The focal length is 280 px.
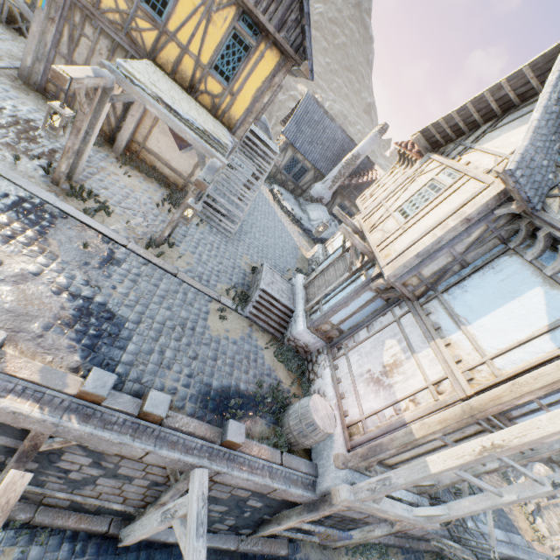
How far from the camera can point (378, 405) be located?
6641 millimetres

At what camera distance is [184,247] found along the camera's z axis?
29.3 ft

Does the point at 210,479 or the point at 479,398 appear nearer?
the point at 479,398

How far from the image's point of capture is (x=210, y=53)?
8359 mm

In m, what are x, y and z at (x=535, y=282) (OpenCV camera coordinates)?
(4.99, 0.04, 5.47)

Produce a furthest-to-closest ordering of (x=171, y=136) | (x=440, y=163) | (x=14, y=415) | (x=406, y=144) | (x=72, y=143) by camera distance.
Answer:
1. (x=406, y=144)
2. (x=171, y=136)
3. (x=440, y=163)
4. (x=72, y=143)
5. (x=14, y=415)

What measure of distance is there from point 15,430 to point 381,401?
6978mm

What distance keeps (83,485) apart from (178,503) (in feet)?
6.76

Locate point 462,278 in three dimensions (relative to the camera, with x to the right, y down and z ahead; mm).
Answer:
(4347, -31, 6672)

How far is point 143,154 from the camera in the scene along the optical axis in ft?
32.9

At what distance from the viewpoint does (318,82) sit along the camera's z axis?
69.9m

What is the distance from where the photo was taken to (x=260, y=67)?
338 inches

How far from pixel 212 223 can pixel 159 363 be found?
6.46 m

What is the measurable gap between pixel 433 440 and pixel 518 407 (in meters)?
1.83

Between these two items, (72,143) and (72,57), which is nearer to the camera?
(72,143)

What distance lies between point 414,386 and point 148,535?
6214mm

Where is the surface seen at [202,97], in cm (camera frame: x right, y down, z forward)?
(-249, -587, 901)

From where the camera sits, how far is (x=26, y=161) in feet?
22.4

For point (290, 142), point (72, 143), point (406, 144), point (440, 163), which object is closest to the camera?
point (72, 143)

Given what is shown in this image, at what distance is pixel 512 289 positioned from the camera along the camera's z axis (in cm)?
573

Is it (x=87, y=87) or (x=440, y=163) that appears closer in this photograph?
(x=87, y=87)

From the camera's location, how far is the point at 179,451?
5.03m

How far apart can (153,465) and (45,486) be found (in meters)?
1.98
